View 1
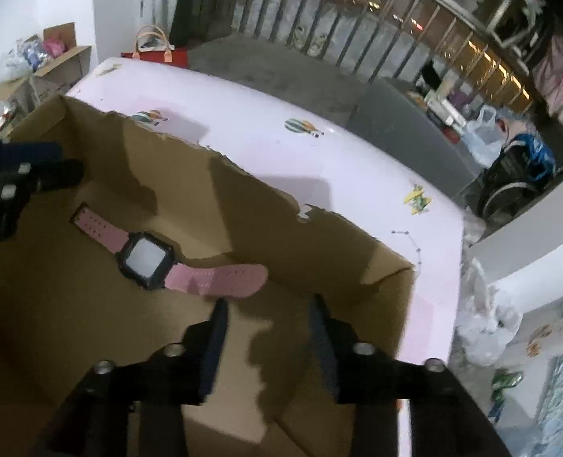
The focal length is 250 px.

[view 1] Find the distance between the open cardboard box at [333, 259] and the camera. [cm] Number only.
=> 15.5
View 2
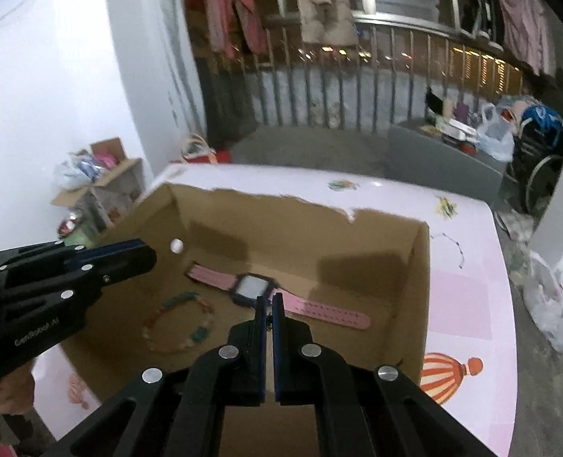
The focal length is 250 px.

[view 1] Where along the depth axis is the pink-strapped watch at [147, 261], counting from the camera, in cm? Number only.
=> 17.2
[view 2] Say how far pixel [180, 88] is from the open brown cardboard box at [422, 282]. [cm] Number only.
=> 139.2
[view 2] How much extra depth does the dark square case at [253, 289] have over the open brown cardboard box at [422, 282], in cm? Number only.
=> 12.3
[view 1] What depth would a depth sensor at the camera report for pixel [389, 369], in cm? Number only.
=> 6.8
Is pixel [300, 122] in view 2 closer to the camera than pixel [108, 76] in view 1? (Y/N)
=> N.
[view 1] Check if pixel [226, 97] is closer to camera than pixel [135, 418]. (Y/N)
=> N.
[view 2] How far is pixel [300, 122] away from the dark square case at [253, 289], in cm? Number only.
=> 223.3
